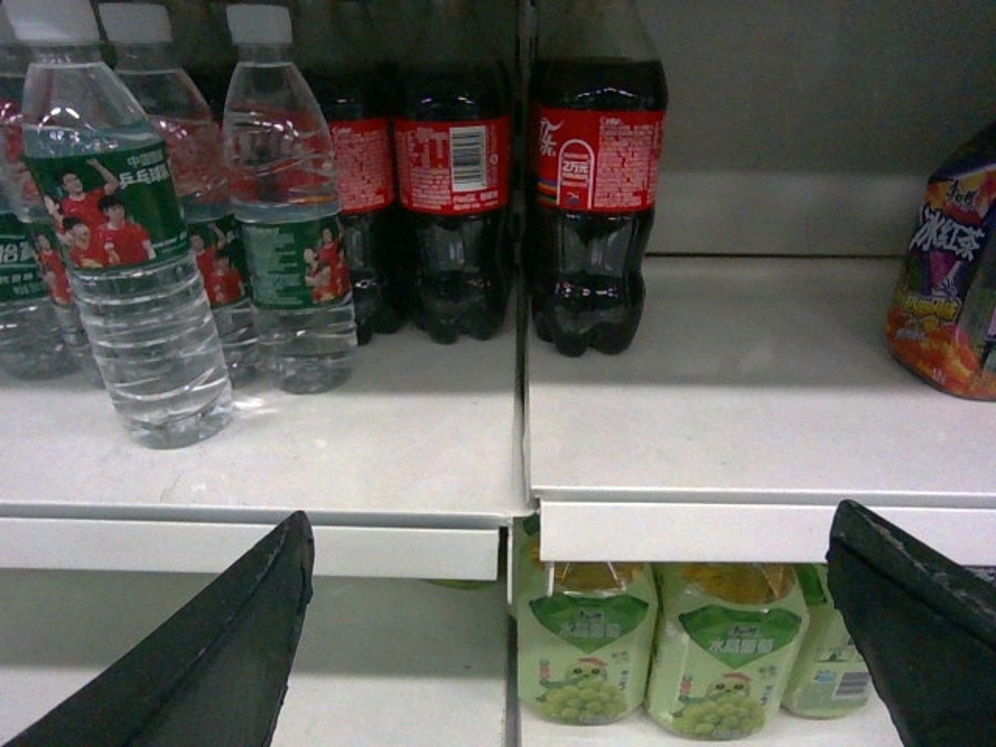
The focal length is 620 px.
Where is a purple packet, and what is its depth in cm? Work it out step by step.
Location: (950, 265)
Edge pixels: (940, 167), (940, 389)
Span in the image = 389 - 167 = 222 px
Actual span: about 14.0 cm
Distance = focal length * actual span / span in the image = 620 * 14.0 / 222 = 39.1 cm
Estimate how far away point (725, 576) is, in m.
0.35
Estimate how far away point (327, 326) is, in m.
0.39
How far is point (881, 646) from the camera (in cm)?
8.6
